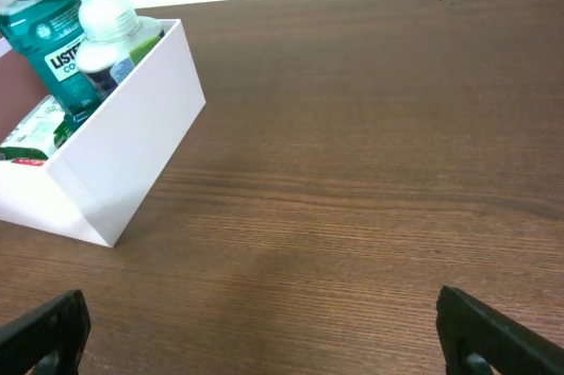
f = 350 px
- Gripper needs to go left or right to reach the container at pixel x=73, y=198?
- left
- What is the depth value of the container at pixel x=73, y=198? No need to be exact. Don't use digits.
- twenty-three centimetres
